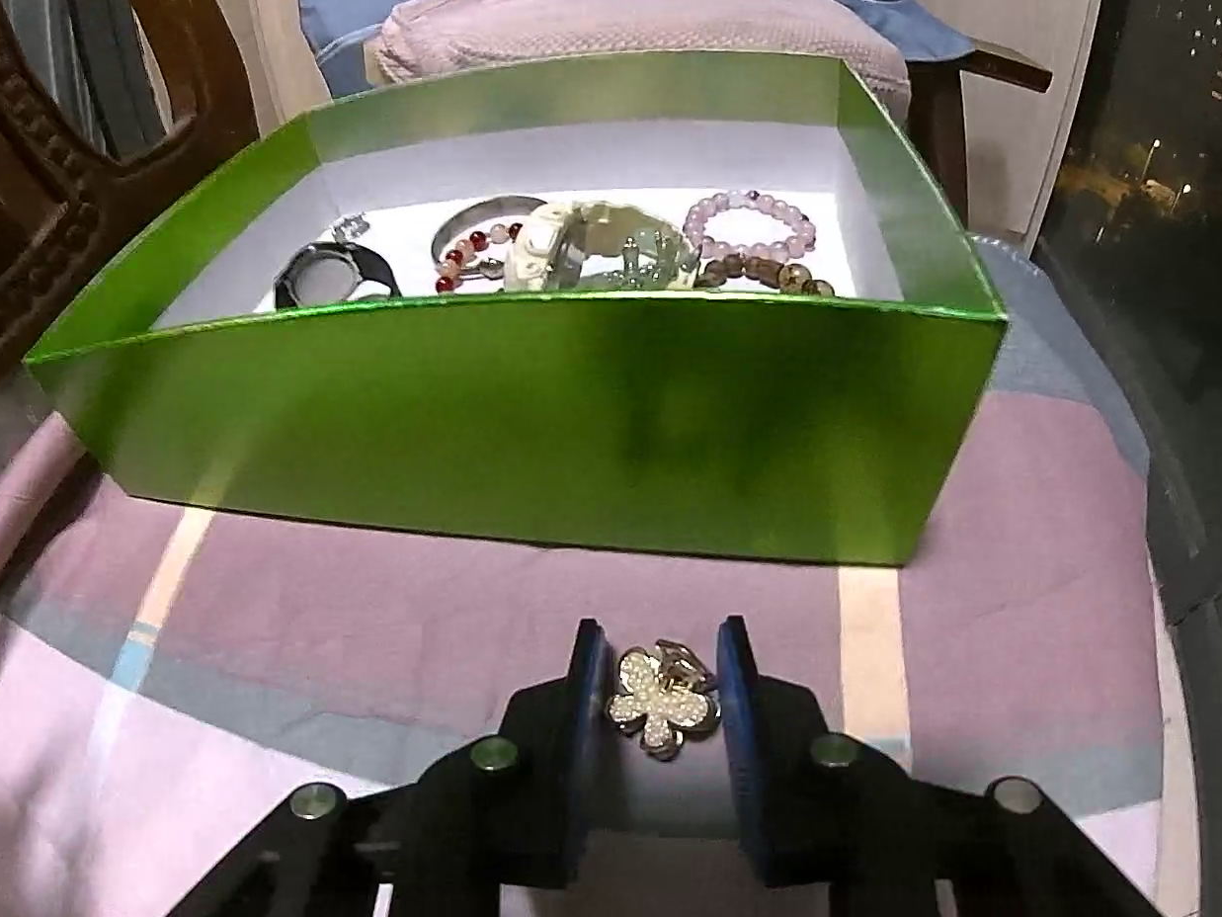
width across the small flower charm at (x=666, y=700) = 2.1 centimeters
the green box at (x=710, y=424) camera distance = 10.8 centimeters
